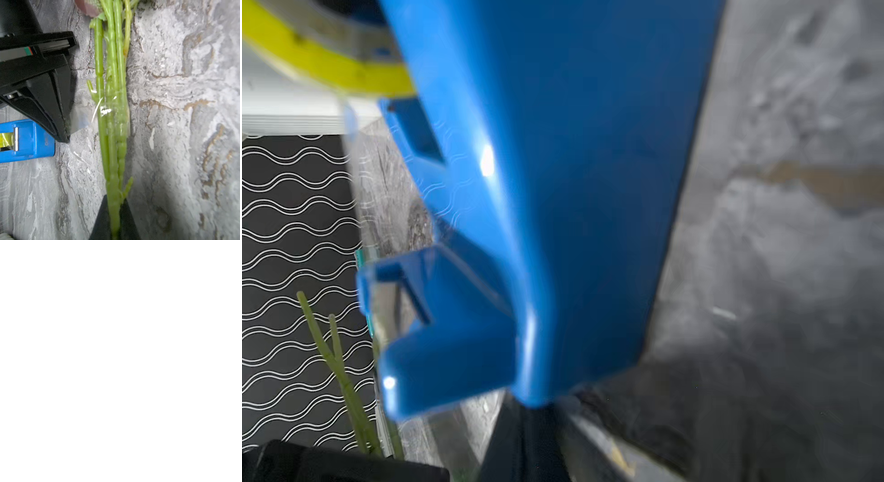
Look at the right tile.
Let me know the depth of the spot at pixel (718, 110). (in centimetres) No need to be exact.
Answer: About 5 centimetres.
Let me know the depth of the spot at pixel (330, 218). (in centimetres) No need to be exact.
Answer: About 53 centimetres.
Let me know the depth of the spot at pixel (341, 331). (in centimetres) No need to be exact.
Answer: About 58 centimetres.
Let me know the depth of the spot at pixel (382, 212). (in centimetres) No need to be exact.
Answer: About 28 centimetres.
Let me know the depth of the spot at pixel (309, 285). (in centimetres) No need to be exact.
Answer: About 53 centimetres.
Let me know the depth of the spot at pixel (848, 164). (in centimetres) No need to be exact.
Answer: About 4 centimetres.
